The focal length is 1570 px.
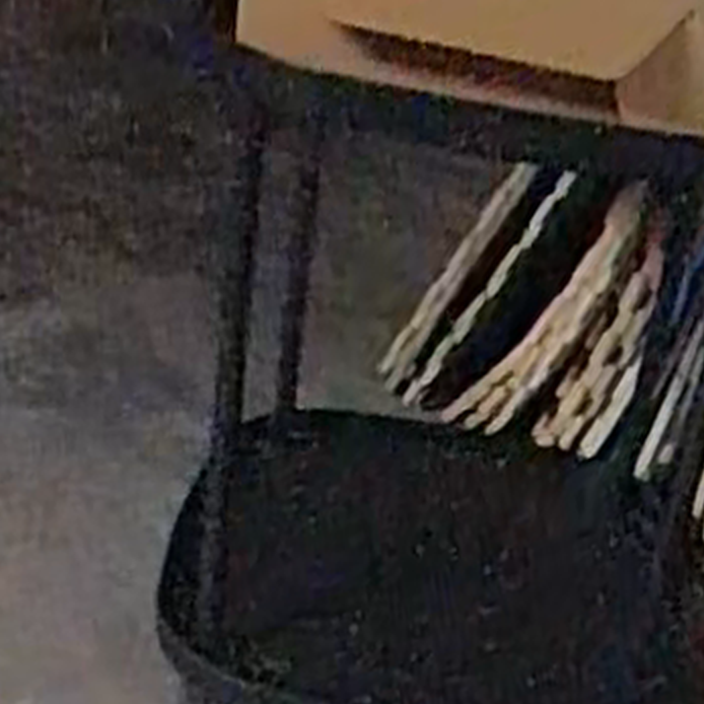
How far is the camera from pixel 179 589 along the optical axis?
118.0 centimetres

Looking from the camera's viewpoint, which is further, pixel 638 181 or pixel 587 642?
pixel 638 181

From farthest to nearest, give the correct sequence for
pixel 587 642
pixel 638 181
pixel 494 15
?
pixel 638 181 > pixel 587 642 > pixel 494 15

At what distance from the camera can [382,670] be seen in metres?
1.154

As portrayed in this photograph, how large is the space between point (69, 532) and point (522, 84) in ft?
2.225

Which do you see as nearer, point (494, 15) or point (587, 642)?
point (494, 15)

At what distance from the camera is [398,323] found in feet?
4.669

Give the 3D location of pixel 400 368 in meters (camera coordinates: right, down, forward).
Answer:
(0.046, 0.015, 1.463)

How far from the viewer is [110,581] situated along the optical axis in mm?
1398

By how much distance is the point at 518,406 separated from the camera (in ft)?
4.789

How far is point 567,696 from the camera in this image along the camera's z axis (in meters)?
1.138

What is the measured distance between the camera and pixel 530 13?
92.1cm

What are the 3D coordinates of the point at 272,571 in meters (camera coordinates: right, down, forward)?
(-0.060, 0.166, 1.181)

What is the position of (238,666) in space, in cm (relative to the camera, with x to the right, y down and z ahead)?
(-8.5, 23.6, 117.1)

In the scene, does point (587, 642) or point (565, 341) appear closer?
point (587, 642)

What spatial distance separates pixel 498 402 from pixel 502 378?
26 millimetres

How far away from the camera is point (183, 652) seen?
1.181 meters

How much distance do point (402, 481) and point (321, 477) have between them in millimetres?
63

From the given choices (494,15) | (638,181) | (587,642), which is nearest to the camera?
(494,15)

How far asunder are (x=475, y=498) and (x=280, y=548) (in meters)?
0.153

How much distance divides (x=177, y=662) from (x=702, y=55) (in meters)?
0.603

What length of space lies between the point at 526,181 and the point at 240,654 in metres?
0.461

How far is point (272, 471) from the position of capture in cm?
119.8
